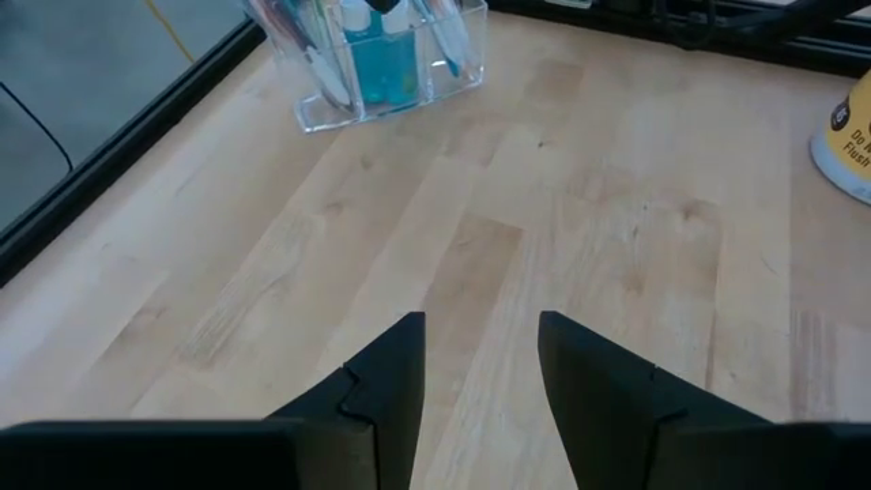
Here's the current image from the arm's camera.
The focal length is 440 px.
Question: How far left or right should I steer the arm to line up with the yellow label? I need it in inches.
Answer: 11.8 in to the right

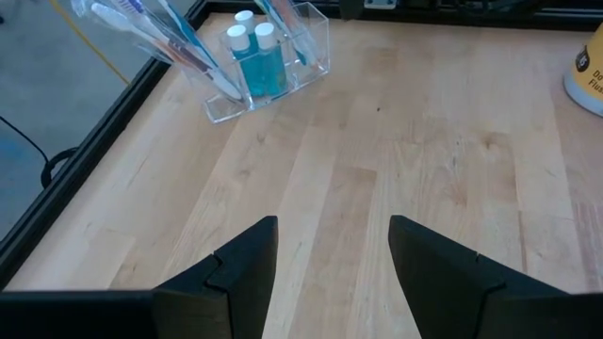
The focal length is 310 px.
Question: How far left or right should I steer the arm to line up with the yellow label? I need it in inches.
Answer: 11.9 in to the right

